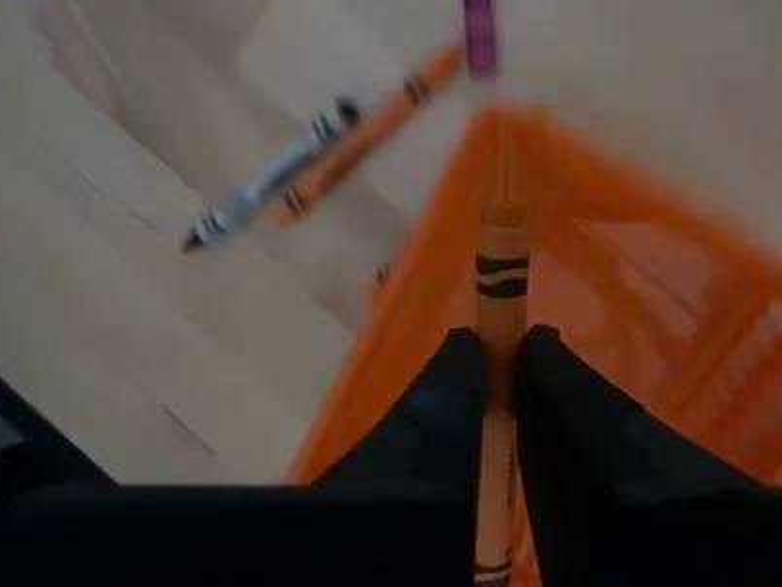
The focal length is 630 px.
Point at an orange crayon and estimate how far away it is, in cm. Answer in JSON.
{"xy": [431, 78], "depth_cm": 20.3}
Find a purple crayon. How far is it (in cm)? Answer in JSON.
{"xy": [475, 10], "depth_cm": 19.7}
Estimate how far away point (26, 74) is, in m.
0.25
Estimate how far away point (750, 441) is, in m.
0.20
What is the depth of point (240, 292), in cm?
25.0
